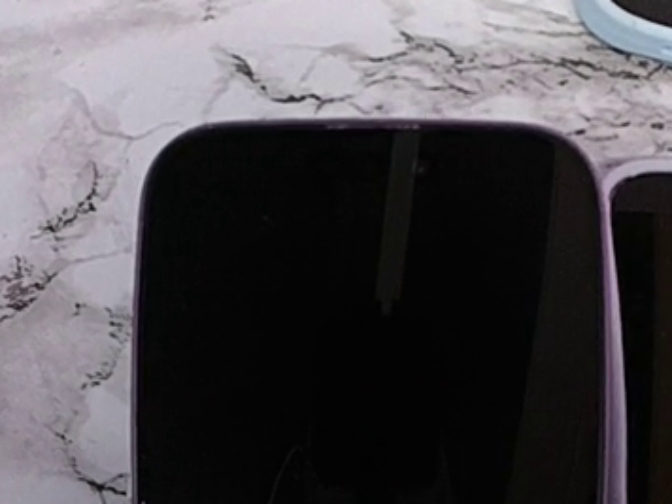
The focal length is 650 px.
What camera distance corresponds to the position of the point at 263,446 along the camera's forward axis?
94 millimetres

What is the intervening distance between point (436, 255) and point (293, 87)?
0.064 meters

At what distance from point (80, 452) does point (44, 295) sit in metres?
0.035

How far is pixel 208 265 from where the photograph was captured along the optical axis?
0.099 meters

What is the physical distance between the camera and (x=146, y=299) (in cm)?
10.0

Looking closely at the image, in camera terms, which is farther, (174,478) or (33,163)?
(33,163)

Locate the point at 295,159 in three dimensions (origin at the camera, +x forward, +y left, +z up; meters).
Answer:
(0.101, 0.006, 0.014)

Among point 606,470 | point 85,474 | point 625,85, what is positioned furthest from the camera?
point 625,85

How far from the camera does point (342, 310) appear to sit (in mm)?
97

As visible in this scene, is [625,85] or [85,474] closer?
[85,474]

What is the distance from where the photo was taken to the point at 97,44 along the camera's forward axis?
0.155m

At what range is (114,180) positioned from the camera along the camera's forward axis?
14.0cm

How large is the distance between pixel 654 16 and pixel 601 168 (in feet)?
0.130

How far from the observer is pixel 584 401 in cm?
9.2

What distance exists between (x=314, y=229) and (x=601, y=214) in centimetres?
4.7

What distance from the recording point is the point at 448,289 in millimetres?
98

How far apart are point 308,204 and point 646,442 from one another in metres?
0.067

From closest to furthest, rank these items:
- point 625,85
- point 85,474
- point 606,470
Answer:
1. point 606,470
2. point 85,474
3. point 625,85

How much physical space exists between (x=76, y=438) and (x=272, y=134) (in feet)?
0.235

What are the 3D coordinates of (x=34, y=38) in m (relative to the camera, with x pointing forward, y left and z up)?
(0.159, 0.081, 0.059)

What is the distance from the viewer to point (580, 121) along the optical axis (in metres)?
0.135

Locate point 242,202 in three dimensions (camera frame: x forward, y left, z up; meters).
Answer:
(0.100, 0.014, 0.008)

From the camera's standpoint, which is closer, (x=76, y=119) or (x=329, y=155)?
(x=329, y=155)
